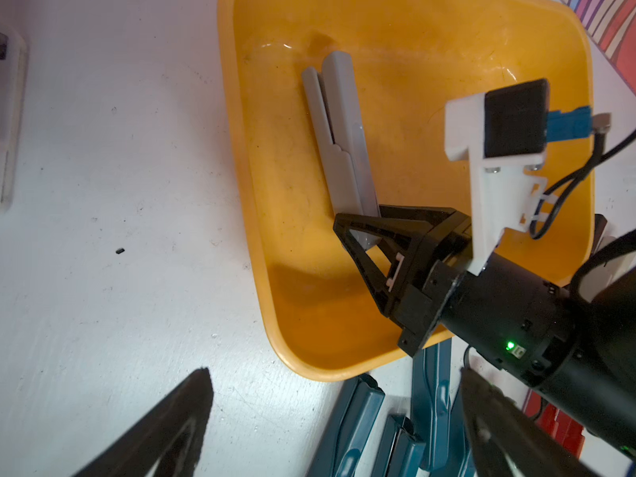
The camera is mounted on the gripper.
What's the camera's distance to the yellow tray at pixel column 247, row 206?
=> Depth: 0.144 m.
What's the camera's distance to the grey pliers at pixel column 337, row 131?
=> Depth: 0.205 m.
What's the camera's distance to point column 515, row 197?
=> Depth: 0.141 m.
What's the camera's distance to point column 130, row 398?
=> Depth: 0.196 m.
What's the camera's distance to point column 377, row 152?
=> Depth: 0.250 m.
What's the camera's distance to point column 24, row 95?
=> Depth: 0.165 m.
